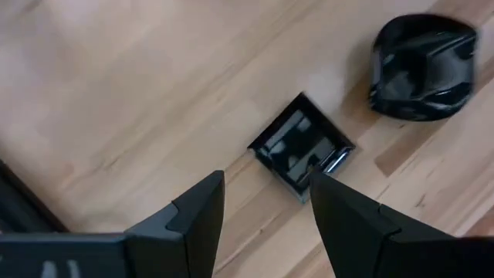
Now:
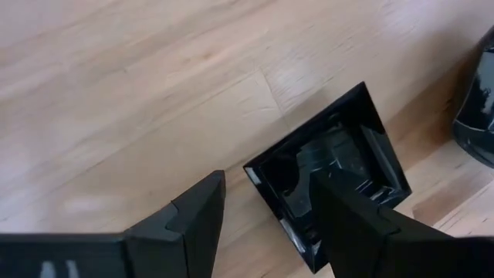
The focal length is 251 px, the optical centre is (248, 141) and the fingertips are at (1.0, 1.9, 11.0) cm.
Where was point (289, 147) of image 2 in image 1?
[273, 131]
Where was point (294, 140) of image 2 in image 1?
[275, 127]
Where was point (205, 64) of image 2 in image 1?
[219, 103]
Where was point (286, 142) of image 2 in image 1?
[270, 129]
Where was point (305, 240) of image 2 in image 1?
[299, 191]
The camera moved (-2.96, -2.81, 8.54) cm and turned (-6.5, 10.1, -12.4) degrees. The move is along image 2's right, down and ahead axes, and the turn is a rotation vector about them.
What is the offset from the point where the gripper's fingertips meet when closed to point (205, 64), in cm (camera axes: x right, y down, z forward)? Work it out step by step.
In image 1: (219, 103)
Lens distortion: small
Corrected for the turn = (219, 103) rotated by (6.5, -10.1, 12.4) degrees = (184, 61)
Disparity in x = 184 - 205 = -21 px
Pixels from centre = 184 - 248 = -64 px
Depth = (focal length × move right - pixels from centre × move ahead) / disparity = (251 × (-2.96) - (-64) × 8.54) / (-21) = (-742.96 - (-546.56)) / (-21) = -196.4 / (-21) = 9.4 cm
Right of the camera = (x - centre x) × depth / focal length = (205 - 248) × 9.4 / 251 = -1.6 cm
Down from the camera = (y - centre y) × depth / focal length = (64 - 141) × 9.4 / 251 = -2.9 cm
From the fingertips = (right, down, depth) - fingertips = (-1.6, -2.9, 9.4) - (1.0, 1.9, 11.0) = (-2.6, -4.8, -1.6) cm
Between the fingers? no
